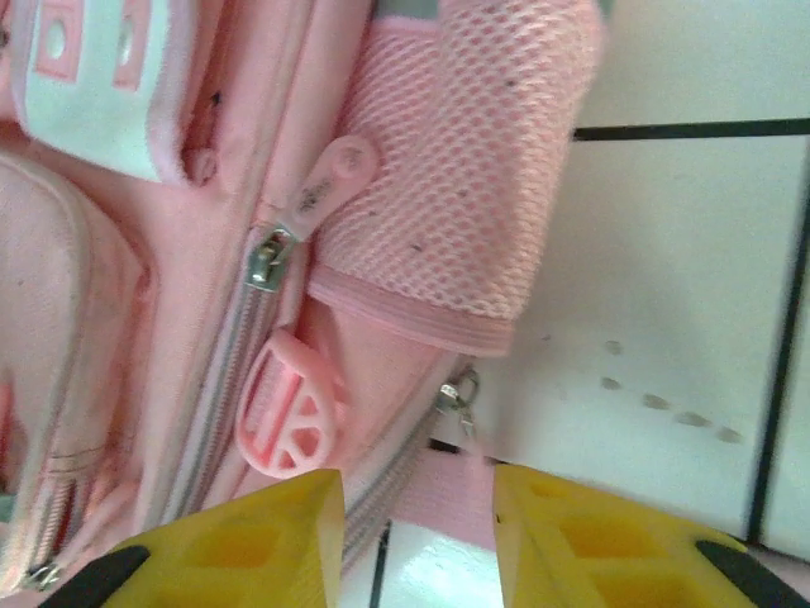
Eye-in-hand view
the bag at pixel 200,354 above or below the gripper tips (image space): above
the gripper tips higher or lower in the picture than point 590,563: higher
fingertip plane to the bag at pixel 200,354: 5.3 cm
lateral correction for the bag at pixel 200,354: left
